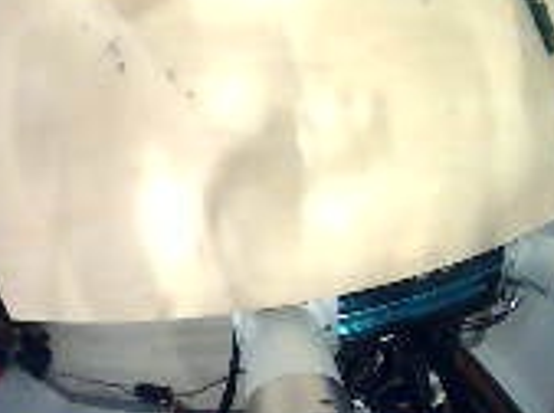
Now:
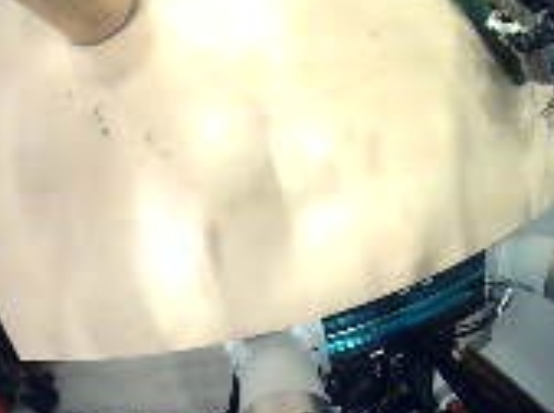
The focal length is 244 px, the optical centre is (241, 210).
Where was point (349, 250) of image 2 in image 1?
[374, 223]
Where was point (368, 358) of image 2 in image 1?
[373, 343]
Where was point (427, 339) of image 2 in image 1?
[435, 330]
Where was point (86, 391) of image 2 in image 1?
[80, 352]
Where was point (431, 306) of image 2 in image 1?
[443, 296]
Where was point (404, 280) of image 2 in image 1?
[424, 265]
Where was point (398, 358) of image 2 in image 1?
[400, 347]
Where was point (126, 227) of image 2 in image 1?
[132, 175]
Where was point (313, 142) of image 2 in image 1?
[348, 99]
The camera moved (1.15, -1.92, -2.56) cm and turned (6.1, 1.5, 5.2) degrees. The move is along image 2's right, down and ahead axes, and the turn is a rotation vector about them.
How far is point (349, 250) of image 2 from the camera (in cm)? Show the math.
Match in image 1: (374, 223)
Lens distortion: too large to triangulate
Estimated depth ≈ 26.2 cm
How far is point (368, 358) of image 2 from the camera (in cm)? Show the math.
Match in image 1: (373, 343)
Lens distortion: too large to triangulate
Estimated depth ≈ 33.6 cm
